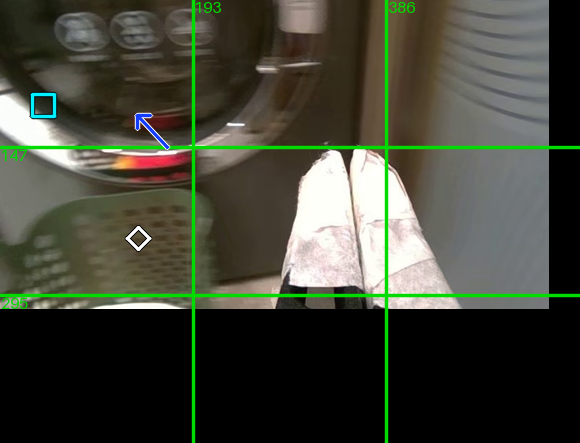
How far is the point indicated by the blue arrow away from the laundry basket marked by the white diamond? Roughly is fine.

about 217 mm

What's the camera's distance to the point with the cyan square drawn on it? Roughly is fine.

about 704 mm

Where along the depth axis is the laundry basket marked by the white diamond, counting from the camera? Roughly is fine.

about 801 mm

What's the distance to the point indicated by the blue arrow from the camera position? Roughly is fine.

about 730 mm

